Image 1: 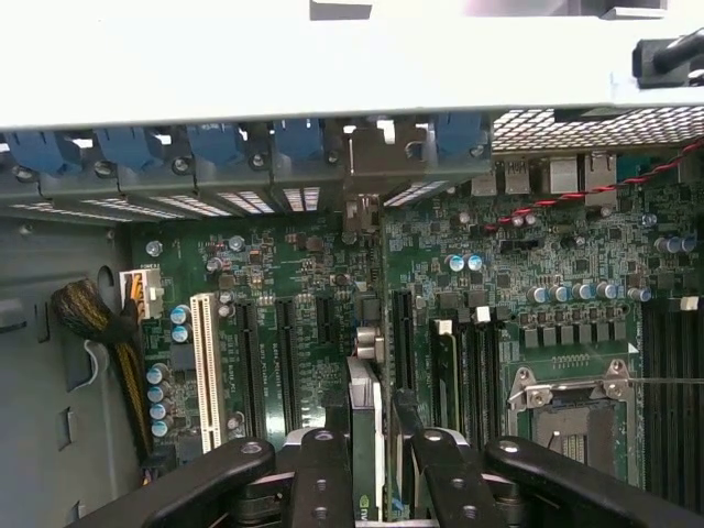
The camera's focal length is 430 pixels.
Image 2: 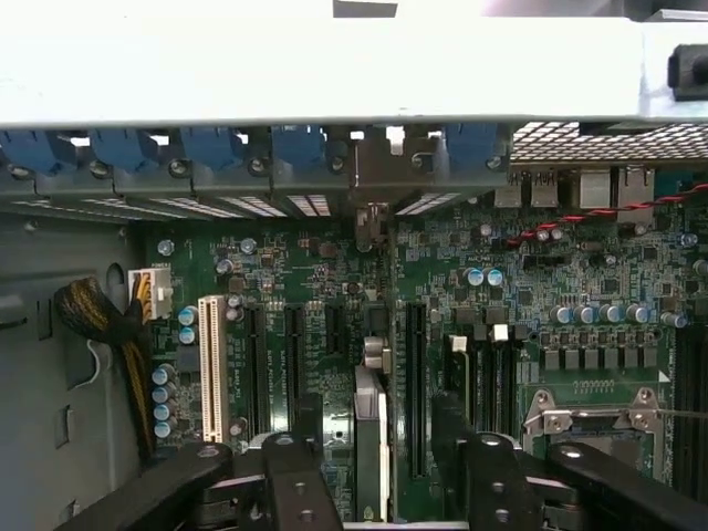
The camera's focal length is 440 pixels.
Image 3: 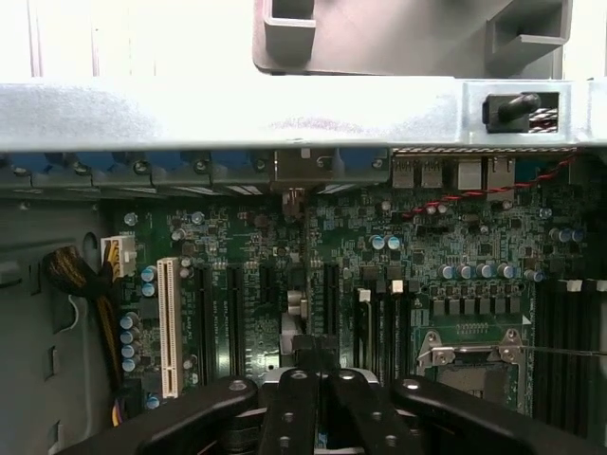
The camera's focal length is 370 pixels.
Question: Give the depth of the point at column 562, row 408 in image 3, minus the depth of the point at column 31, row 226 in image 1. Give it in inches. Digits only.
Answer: 4.1

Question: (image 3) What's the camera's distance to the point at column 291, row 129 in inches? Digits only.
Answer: 3.5

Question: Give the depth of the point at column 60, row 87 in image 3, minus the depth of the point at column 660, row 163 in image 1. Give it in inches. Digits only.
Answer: -5.7

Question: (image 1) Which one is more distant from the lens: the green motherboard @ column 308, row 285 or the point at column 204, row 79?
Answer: green motherboard @ column 308, row 285

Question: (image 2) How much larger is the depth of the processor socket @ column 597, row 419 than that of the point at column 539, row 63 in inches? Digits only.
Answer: 6.1

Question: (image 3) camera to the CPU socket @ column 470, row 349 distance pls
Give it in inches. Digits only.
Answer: 9.6

